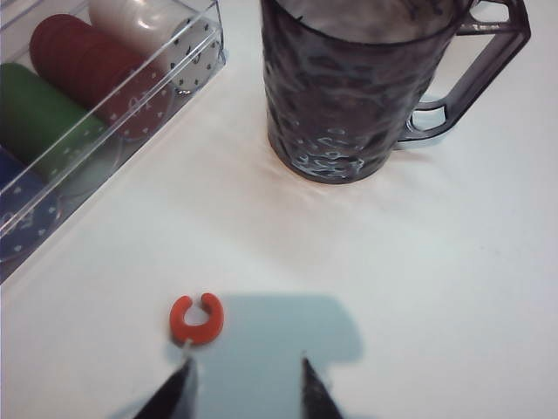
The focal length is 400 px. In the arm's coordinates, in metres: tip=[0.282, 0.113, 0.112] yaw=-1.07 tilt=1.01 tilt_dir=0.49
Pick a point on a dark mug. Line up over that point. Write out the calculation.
Dark mug: pixel (351, 65)
Going straight down, the gripper lands at: (259, 381)
Gap right in the image ≈ 0.029 m
Gap up in the image ≈ 0.091 m
Image right, in the arm's axes = (cos(yaw), sin(yaw)) = (cos(-1.07), sin(-1.07)) = (0.480, -0.877)
Image up, in the arm's axes = (-sin(yaw), cos(yaw)) = (0.877, 0.480)
Move = gap right × image right + gap up × image up = 0.029 × (0.480, -0.877) + 0.091 × (0.877, 0.480) = (0.094, 0.018) m
Goal = tip + move = (0.282, 0.113) + (0.094, 0.018) = (0.376, 0.131) m
Length of the move = √(0.094² + 0.018²) = 0.096 m
Lined up before moving (within 0.02 m)? 0.096 ≥ 0.02, so no
